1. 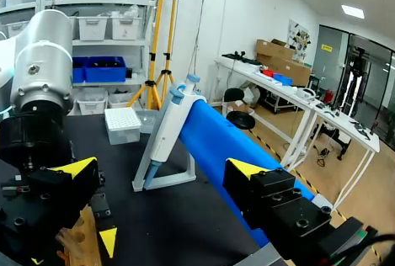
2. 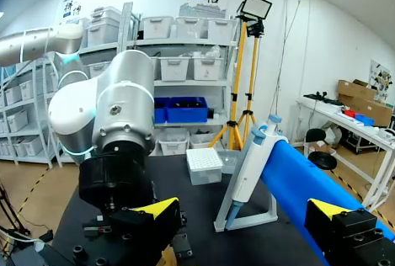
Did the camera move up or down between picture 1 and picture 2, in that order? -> up
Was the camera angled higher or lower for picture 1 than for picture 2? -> lower
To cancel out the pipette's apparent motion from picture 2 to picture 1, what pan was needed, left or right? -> left
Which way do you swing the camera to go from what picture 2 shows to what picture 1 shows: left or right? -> right
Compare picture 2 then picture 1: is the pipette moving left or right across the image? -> left
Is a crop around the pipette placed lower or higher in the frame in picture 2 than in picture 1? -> lower
